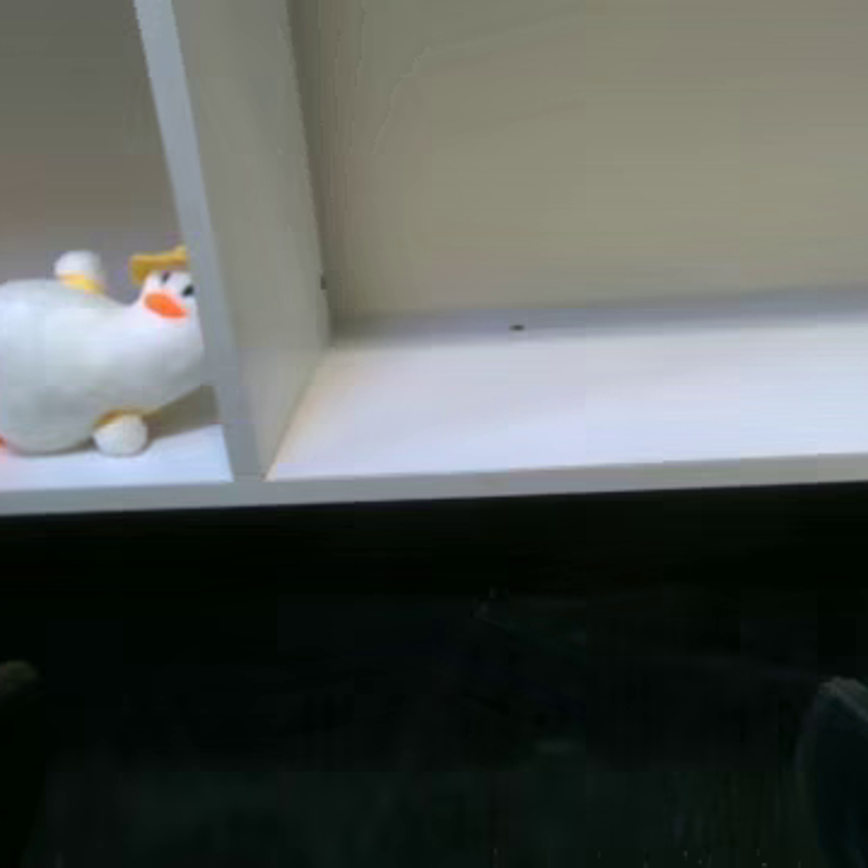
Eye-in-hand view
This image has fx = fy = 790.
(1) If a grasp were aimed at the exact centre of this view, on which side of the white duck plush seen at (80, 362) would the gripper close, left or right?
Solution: Right.
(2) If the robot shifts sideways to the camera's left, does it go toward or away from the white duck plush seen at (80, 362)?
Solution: Toward.
